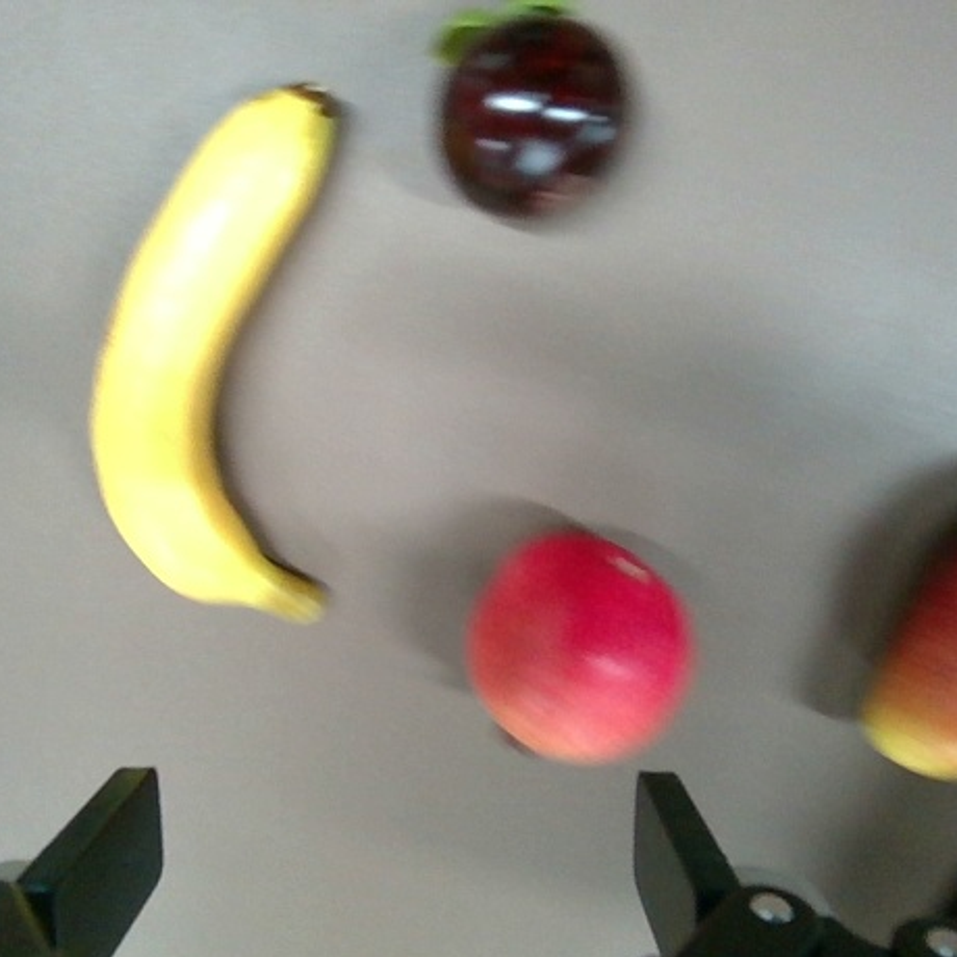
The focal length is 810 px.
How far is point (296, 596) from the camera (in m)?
0.32
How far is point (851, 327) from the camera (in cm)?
29.3
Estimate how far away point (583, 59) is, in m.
0.23
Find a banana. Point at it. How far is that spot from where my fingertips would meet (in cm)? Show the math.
Where the fingertips would meet: at (397, 813), depth ≈ 16.4 cm
Banana: at (221, 229), depth ≈ 25.7 cm
Forward = object depth − fingertip depth = 25.7 − 16.4 = 9.3 cm
Right of the fingertips ≈ -6.2 cm
Down from the fingertips ≈ -15.1 cm
Total distance = √(forward² + right² + down²) = √(9.3² + (-6.2)² + (-15.1)²) = 18.8 cm
